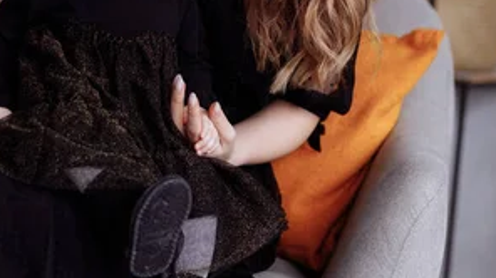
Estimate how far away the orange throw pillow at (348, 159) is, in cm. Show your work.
Edges: (420, 28), (295, 263)
Actual size ≈ 39.5 cm
Size in the image = √((420 - 295)² + (263 - 28)²) = 266 px
Focal length ≈ 1290 px
Depth = focal length × actual size / size in the image = 1290 × 39.5 / 266 = 191.6 cm
